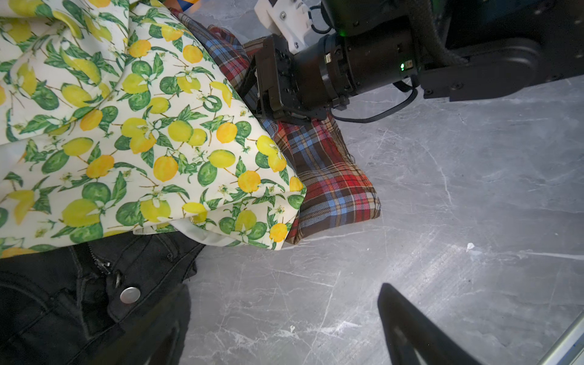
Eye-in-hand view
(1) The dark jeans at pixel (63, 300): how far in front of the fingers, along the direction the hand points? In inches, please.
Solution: 3.0 in more.
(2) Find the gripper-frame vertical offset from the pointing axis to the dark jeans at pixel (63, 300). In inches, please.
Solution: It's 4.3 in down.
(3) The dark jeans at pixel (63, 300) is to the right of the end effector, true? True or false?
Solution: False.
